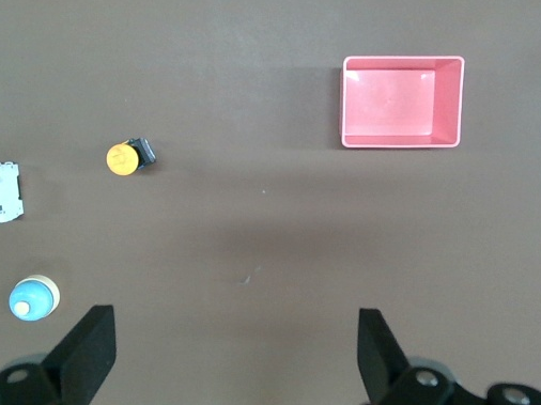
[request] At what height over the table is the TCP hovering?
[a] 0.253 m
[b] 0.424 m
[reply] b
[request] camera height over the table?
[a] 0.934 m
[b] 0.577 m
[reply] b
